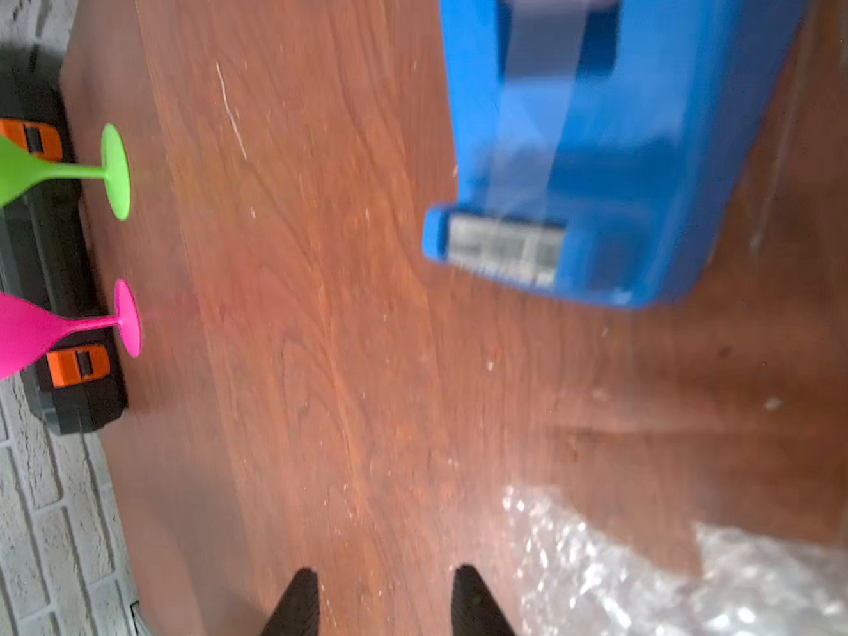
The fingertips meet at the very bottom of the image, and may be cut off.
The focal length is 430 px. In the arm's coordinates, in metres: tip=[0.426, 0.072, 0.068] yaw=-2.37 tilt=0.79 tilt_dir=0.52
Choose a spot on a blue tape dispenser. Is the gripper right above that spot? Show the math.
Blue tape dispenser: pixel (593, 169)
Where the gripper would land: (538, 488)
Gap right in the picture ~ 0.016 m
Gap up in the picture ~ 0.084 m
Picture right, in the arm's axes = (cos(yaw), sin(yaw)) = (cos(-2.37), sin(-2.37)) = (-0.717, -0.697)
Picture up, in the arm's axes = (-sin(yaw), cos(yaw)) = (0.697, -0.717)
Move = gap right * picture right + gap up * picture up = 0.016 * (-0.717, -0.697) + 0.084 * (0.697, -0.717) = (0.047, -0.071) m
New position = tip + move = (0.426, 0.072) + (0.047, -0.071) = (0.473, 0.001) m
Distance to move = sqrt(0.047**2 + (-0.071)**2) = 0.085 m
Lined up (within 0.02 m)? 0.085 >= 0.02, so no
